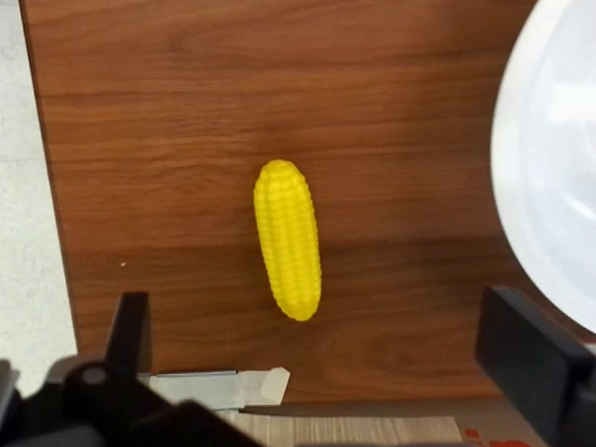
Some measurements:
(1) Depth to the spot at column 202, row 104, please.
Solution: Around 33.0 cm
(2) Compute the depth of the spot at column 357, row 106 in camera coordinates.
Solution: Around 33.5 cm
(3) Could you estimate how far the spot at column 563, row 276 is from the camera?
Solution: Around 28.4 cm
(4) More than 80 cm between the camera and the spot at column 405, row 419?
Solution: No
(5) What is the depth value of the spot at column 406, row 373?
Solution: Around 38.6 cm
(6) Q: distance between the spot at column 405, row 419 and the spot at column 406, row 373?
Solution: Around 2.8 cm
